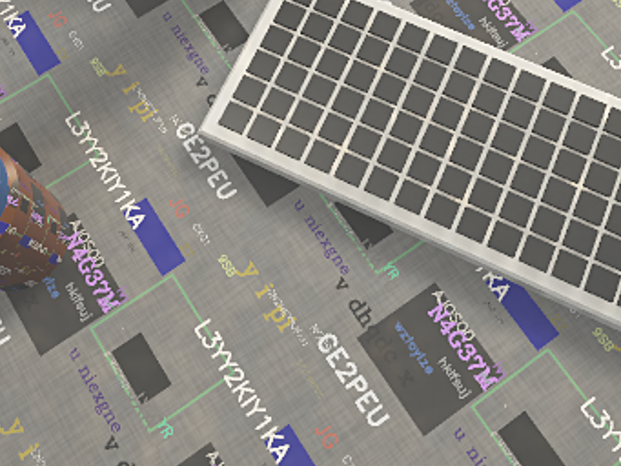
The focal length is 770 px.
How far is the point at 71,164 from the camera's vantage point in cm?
46.2

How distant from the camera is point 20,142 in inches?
18.26

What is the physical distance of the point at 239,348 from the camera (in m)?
0.44

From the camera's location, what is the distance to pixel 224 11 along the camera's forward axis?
48.6cm

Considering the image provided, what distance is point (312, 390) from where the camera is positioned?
0.44 m

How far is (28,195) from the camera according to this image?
374 millimetres
